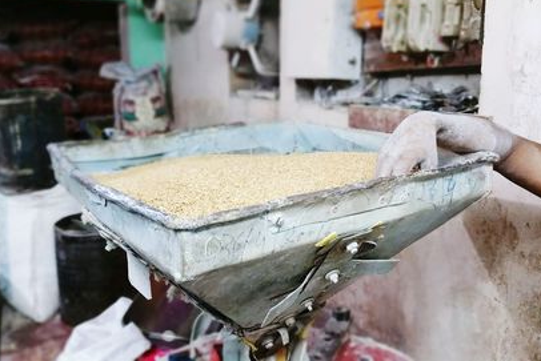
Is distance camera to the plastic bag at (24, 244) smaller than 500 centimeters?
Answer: Yes
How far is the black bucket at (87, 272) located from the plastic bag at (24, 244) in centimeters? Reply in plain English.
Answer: It's about 29 centimeters.
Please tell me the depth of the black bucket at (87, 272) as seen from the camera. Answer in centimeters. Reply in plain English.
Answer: Roughly 238 centimeters.
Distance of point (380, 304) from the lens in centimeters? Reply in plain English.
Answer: Point (380, 304) sits about 210 centimeters away.
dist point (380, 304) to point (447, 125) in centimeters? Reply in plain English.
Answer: It's about 94 centimeters.
